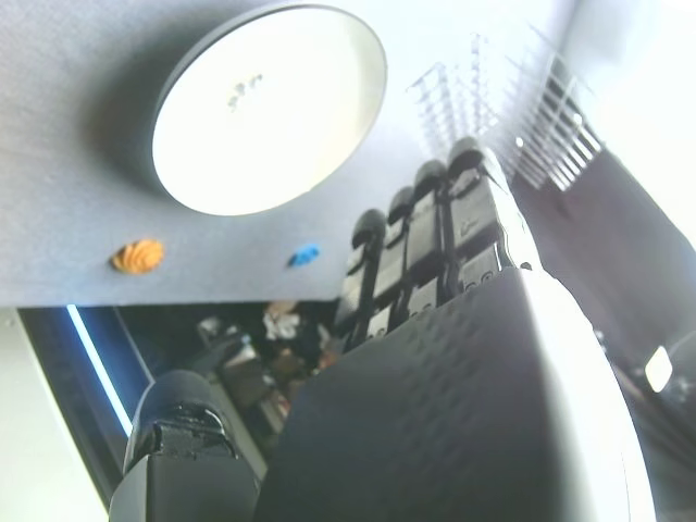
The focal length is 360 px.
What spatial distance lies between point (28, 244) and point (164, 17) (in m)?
0.185

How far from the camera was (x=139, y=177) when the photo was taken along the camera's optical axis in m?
0.260

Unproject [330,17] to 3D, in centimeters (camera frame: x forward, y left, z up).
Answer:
(21.3, 2.5, 15.5)

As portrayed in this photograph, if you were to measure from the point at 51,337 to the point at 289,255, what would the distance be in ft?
1.191

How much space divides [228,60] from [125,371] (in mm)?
530

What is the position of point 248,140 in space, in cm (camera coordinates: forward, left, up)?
(27.8, 9.6, 10.6)

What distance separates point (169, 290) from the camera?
0.425m

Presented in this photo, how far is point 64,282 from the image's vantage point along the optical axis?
302 mm

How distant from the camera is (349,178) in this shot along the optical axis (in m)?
0.460

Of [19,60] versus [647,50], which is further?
[647,50]

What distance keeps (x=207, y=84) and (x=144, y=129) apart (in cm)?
5.0

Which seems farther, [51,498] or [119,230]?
[51,498]

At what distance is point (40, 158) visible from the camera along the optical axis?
202 mm

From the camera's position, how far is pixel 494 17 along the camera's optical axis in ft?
1.196

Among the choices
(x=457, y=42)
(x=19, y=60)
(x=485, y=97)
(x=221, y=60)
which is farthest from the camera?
(x=485, y=97)

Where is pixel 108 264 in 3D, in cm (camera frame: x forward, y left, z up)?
(31.8, 23.5, 1.2)

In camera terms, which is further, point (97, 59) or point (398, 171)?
point (398, 171)

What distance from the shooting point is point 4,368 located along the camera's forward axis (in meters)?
0.459

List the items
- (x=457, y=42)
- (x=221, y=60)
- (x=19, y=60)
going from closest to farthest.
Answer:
1. (x=19, y=60)
2. (x=221, y=60)
3. (x=457, y=42)

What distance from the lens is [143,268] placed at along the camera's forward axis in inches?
13.06

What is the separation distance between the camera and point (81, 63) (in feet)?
0.576

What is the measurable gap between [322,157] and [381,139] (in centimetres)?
12.1

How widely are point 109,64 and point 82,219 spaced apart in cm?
12.5
